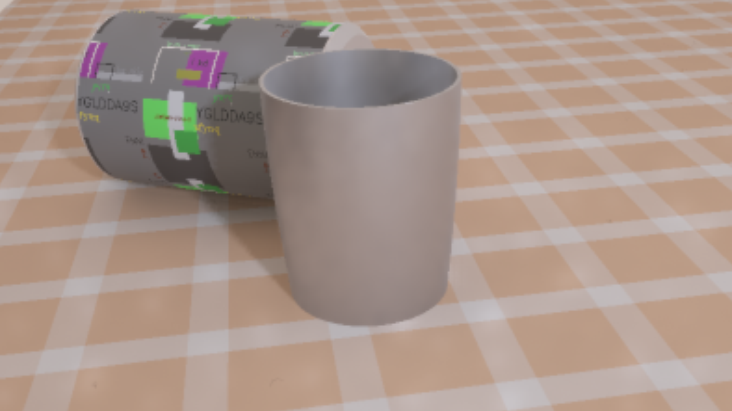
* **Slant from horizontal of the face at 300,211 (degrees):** 87
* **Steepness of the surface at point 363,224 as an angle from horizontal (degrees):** 87
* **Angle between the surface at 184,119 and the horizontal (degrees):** 80
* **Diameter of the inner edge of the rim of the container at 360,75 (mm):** 61
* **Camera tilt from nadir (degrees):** 64
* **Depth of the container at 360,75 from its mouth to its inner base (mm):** 71
